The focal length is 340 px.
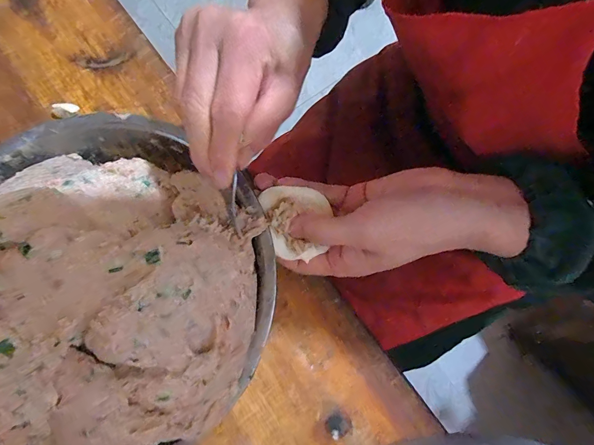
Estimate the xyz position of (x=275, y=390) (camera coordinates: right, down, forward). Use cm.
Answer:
(-1.8, 14.8, 29.9)

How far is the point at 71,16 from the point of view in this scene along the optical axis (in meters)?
0.38

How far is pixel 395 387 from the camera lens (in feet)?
0.96

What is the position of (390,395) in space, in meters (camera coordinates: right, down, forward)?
(0.081, 0.150, 0.294)

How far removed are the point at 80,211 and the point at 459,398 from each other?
1.00 metres

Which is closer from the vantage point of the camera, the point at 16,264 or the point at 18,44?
the point at 16,264

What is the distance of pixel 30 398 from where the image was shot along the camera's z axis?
7.24 inches

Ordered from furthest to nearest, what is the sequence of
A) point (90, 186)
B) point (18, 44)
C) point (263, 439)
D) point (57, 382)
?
point (18, 44)
point (263, 439)
point (90, 186)
point (57, 382)

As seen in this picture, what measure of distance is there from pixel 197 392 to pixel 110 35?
1.274ft

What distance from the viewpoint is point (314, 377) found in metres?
0.30

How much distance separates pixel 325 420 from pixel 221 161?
9.34 inches

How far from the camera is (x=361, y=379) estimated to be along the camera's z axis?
29.8 cm

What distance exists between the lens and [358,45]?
10.57 inches

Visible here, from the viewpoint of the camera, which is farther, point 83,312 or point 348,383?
point 348,383

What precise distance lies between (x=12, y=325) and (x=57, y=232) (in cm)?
6.0

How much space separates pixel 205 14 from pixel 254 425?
311mm

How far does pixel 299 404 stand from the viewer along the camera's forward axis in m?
0.30

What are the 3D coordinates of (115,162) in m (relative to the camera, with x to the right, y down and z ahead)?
(-0.137, -0.045, 0.257)

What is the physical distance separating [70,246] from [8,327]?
5.8cm

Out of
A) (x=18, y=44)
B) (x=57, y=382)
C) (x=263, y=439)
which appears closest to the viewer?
(x=57, y=382)

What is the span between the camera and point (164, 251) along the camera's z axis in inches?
8.17

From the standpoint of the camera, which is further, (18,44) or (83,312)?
(18,44)

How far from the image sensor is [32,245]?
0.635 feet
